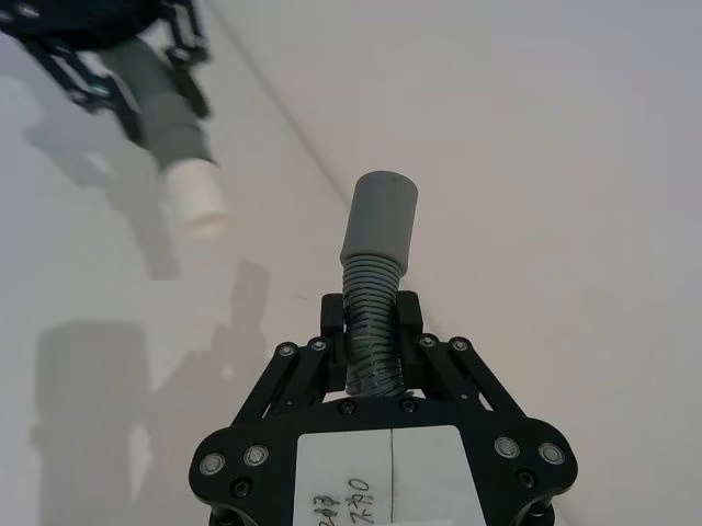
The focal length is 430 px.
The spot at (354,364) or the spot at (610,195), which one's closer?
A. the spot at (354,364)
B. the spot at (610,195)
A
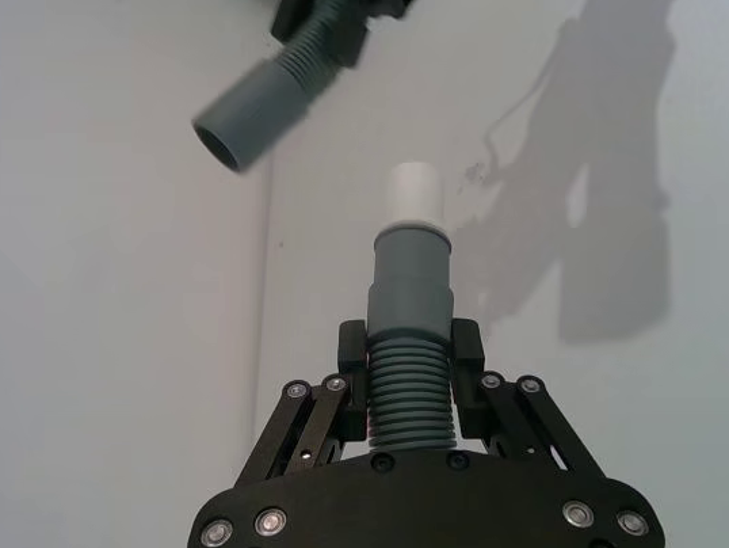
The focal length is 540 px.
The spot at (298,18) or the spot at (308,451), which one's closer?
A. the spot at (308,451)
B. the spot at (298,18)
A
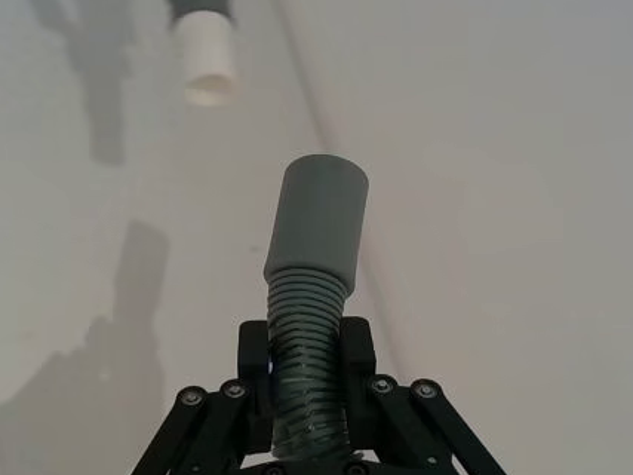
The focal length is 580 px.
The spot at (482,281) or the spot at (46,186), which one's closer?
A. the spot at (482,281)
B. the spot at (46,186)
B
